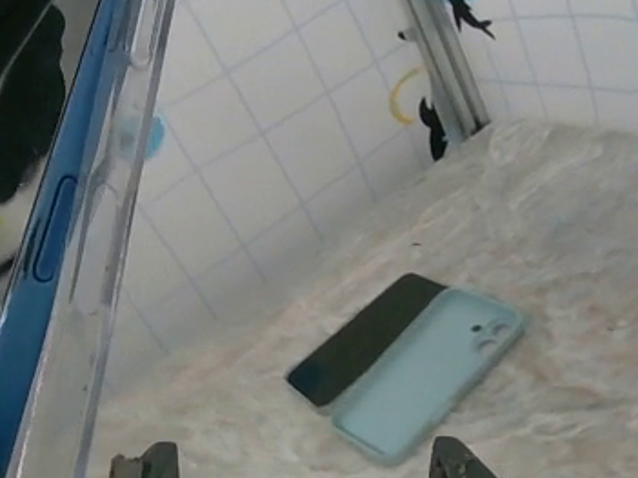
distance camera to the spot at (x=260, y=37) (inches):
29.8
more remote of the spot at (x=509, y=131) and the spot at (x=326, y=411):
spot at (x=509, y=131)
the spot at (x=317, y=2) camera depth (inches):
30.6
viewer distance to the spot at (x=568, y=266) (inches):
22.0
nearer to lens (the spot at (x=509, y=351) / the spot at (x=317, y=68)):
spot at (x=509, y=351)
